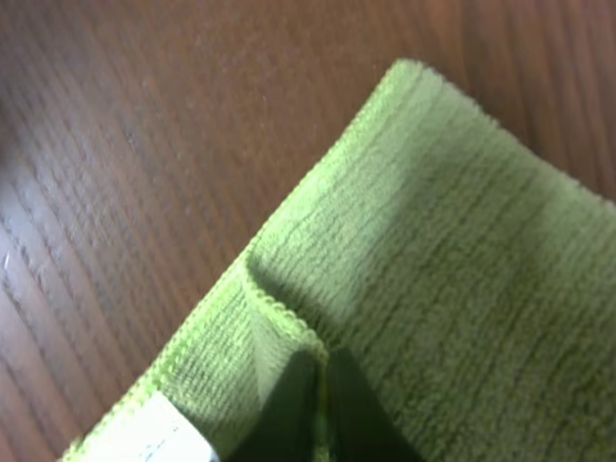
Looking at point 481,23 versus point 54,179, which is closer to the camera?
point 54,179

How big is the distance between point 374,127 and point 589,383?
4.03 inches

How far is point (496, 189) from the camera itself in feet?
0.43

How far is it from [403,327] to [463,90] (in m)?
0.08

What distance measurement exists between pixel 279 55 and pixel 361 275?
0.221 feet

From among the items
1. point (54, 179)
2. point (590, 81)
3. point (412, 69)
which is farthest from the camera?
point (590, 81)

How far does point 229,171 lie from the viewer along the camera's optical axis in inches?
4.63

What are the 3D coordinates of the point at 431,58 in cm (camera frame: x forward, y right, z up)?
(13.1, 4.0, 5.5)

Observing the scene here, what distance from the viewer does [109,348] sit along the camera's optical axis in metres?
0.11

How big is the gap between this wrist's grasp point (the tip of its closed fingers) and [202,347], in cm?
3.7

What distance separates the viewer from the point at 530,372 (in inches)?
4.89

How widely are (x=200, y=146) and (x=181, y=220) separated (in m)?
0.02

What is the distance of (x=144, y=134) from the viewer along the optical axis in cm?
11.1

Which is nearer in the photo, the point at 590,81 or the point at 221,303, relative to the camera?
the point at 221,303

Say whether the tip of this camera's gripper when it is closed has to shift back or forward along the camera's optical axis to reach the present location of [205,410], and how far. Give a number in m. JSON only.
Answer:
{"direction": "forward", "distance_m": 0.018}

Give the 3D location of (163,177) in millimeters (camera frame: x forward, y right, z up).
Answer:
(113, -39, 14)

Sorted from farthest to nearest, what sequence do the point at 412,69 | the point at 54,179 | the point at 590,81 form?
the point at 590,81 → the point at 412,69 → the point at 54,179

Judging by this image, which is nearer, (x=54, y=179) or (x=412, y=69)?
(x=54, y=179)

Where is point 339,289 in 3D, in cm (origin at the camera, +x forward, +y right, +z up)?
(12.1, 0.9, -1.7)

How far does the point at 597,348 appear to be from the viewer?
0.417ft

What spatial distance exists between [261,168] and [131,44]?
4.6cm

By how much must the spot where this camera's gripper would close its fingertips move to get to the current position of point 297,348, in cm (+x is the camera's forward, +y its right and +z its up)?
(2.0, -0.5, 0.2)

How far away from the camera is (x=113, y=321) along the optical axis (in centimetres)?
11.3

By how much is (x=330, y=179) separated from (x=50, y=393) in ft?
0.31

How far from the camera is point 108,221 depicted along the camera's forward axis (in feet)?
0.36

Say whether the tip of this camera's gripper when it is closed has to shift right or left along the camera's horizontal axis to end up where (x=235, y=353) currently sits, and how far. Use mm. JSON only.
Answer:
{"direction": "left", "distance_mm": 22}

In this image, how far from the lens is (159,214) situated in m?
0.11
